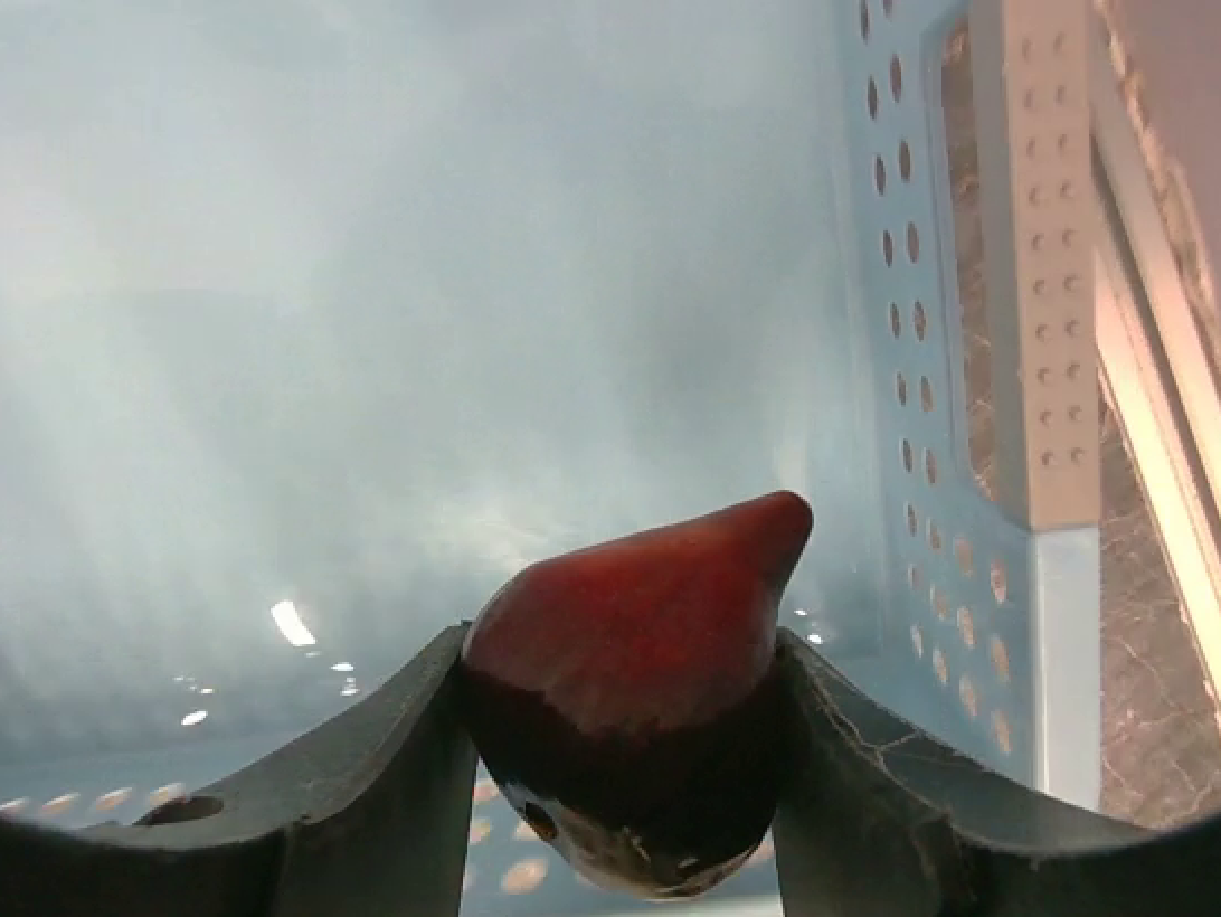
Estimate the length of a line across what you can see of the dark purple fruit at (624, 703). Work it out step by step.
Real span ≈ 5.0 cm
Endpoints: (605, 883), (643, 532)
Span in the image = √((643 − 605)² + (883 − 532)²) = 353 px
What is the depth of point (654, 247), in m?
0.204
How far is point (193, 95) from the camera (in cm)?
19.9
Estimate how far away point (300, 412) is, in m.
0.219
